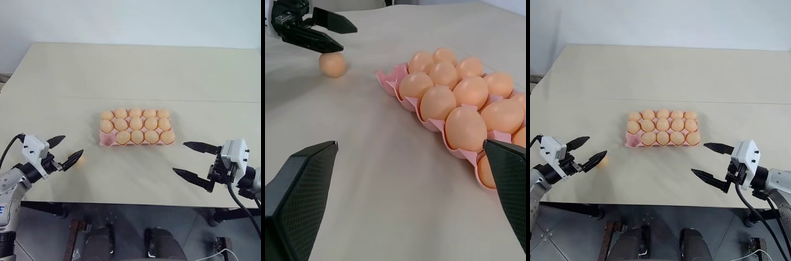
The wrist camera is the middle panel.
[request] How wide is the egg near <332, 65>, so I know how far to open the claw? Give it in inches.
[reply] 1.7
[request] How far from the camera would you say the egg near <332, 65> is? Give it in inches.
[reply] 12.9
